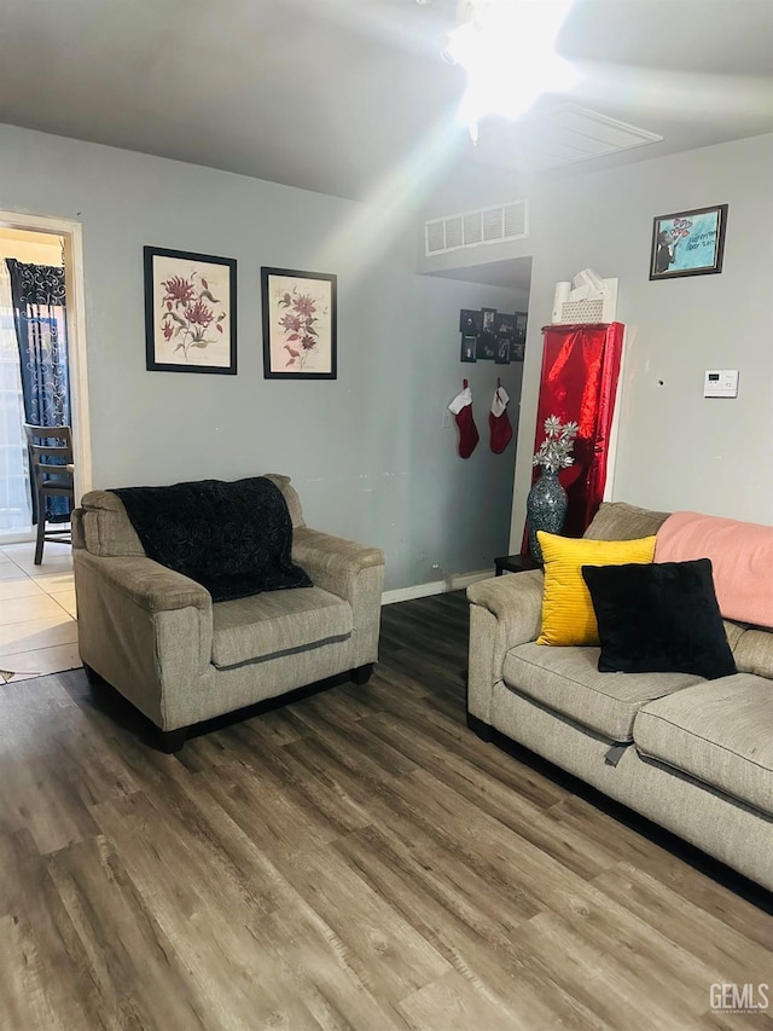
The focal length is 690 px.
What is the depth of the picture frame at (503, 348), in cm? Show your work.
Edges: (504, 336), (502, 364)
Physical span ≈ 19.0 cm
Apparent span = √((504 - 502)² + (364 - 336)²) = 28 px
Distance from the camera = focal length · physical span / apparent span = 690 · 19.0 / 28 = 468.2 cm
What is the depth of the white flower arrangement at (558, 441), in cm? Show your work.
Edges: (568, 421), (552, 473)
Physical span ≈ 24.7 cm
Apparent span = √((568 - 552)² + (473 - 421)²) = 54 px
Distance from the camera = focal length · physical span / apparent span = 690 · 24.7 / 54 = 315.6 cm
